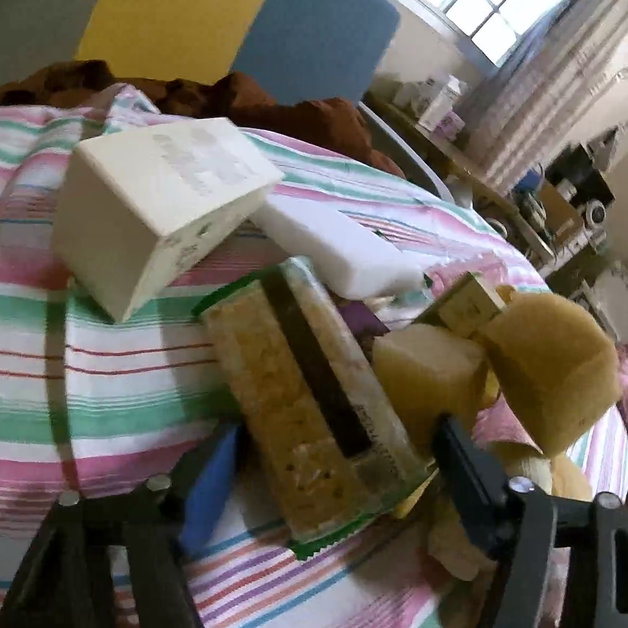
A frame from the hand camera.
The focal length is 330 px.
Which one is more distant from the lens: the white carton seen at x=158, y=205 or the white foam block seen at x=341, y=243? The white foam block
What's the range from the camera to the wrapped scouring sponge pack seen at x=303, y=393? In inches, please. Around 4.2 in
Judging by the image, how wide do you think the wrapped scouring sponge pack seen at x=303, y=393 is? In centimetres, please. Around 4.7 cm
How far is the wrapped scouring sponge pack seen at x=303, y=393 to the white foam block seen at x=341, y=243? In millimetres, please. Around 70 mm
